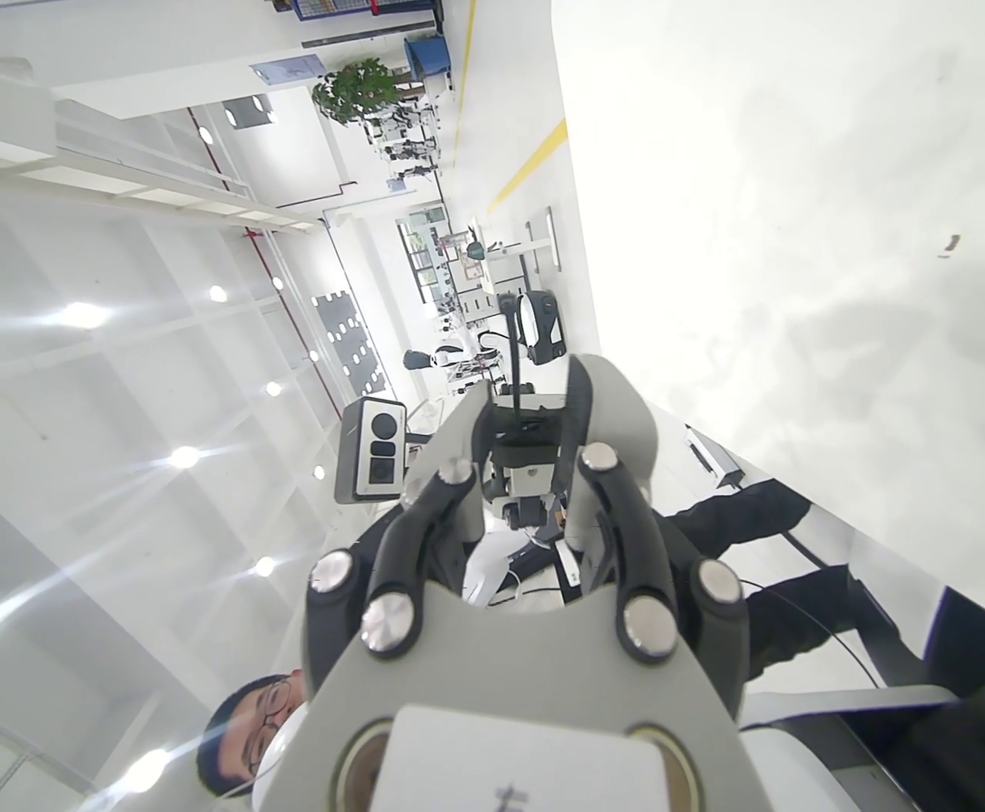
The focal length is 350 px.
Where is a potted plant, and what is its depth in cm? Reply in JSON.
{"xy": [350, 94], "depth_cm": 424.4}
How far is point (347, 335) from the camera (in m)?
6.229
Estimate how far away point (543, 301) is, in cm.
291.9
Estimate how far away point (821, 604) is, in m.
0.763
